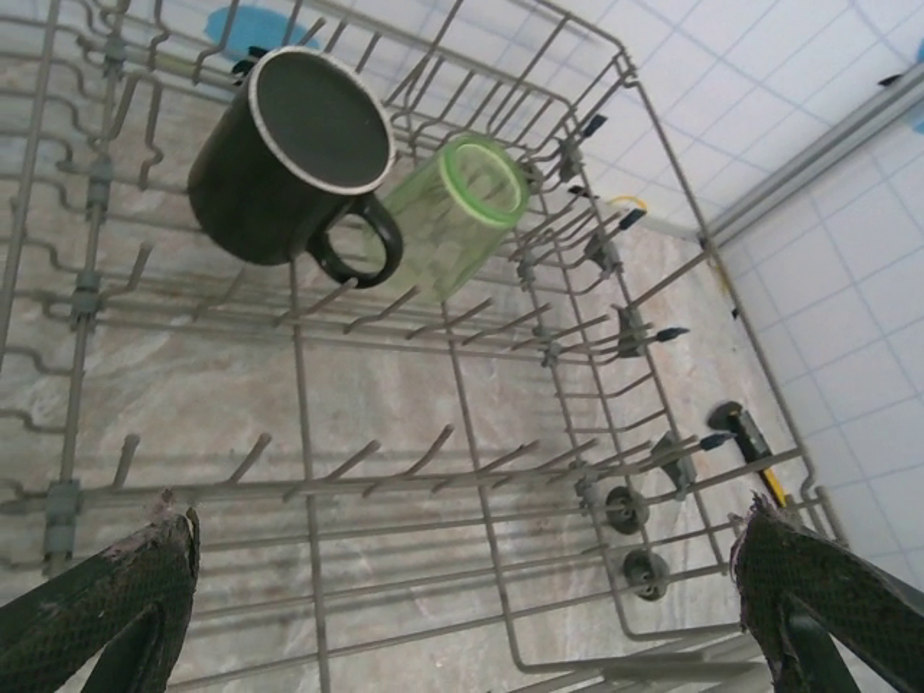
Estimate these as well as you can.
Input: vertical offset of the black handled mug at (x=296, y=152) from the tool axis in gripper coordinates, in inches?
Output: Up by 1.3 inches.
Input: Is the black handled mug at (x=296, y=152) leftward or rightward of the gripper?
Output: Left.
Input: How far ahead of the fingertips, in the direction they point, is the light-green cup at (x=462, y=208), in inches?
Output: Roughly 10.2 inches.
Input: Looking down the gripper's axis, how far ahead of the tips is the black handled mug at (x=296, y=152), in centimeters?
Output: Roughly 21.1 centimeters.
